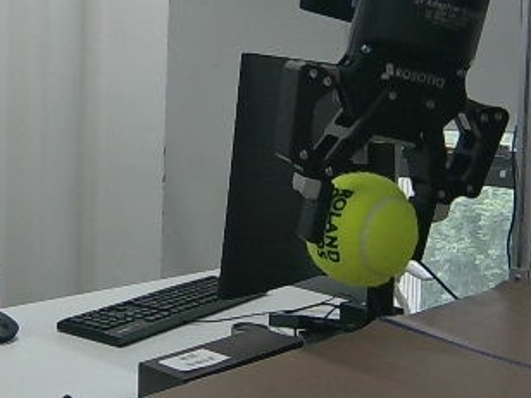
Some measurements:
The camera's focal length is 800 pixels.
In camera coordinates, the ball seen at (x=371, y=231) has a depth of 0.446 m.
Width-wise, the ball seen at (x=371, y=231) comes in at 0.052 m.
